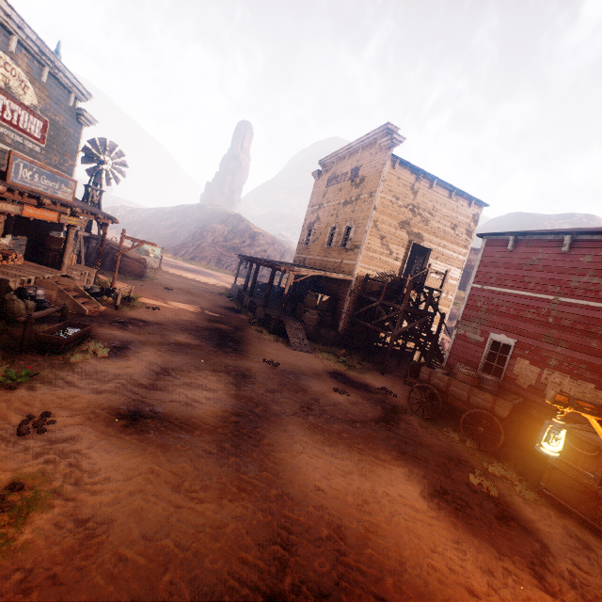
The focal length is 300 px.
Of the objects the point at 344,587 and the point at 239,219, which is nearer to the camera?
the point at 344,587

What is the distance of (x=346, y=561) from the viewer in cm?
410

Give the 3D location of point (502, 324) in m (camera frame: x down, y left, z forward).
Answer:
(0.88, -7.44, 11.10)

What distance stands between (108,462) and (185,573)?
217 centimetres

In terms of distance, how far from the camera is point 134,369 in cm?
795

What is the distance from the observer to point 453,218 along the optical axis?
19016mm

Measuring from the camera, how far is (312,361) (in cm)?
1330

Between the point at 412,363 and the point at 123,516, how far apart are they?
31.4 feet

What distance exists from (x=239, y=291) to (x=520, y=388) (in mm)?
20125

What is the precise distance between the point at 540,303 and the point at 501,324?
141 centimetres

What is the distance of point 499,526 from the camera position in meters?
5.73

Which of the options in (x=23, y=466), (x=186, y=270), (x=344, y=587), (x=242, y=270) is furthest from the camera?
(x=242, y=270)

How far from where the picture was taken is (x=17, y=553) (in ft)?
10.3

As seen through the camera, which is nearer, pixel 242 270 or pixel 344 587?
pixel 344 587

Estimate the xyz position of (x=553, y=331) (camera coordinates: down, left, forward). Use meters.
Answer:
(0.98, -8.07, 9.62)

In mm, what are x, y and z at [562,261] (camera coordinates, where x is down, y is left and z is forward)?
(-1272, -8533, 9805)

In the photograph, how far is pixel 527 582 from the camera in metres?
4.58

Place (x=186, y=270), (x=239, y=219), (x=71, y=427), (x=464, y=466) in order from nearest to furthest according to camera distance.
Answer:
1. (x=71, y=427)
2. (x=464, y=466)
3. (x=186, y=270)
4. (x=239, y=219)

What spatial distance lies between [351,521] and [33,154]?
16.2 metres

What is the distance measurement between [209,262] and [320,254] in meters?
40.2

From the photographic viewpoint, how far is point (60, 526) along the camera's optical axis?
11.6 feet

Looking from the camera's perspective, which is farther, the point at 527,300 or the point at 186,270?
the point at 186,270

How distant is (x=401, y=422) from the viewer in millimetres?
9281
